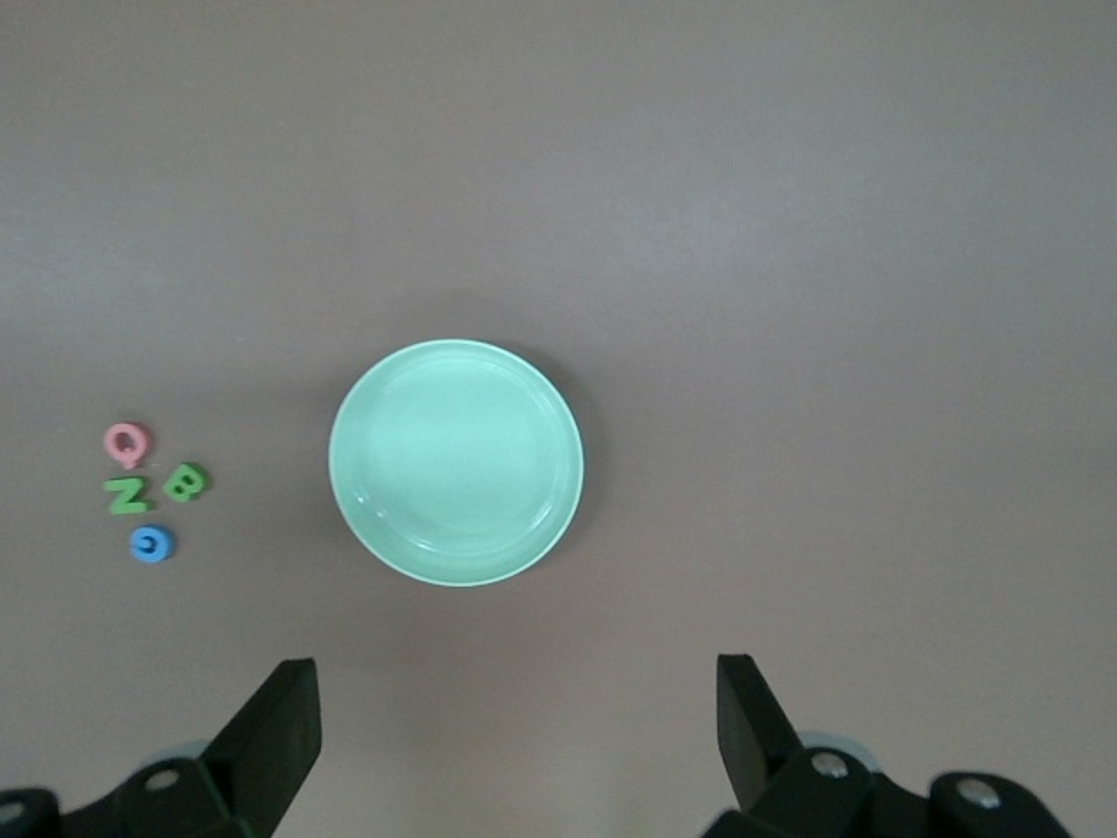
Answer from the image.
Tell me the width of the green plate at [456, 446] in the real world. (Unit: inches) It measures about 7.7 inches.
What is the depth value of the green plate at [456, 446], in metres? Looks like 0.545 metres.
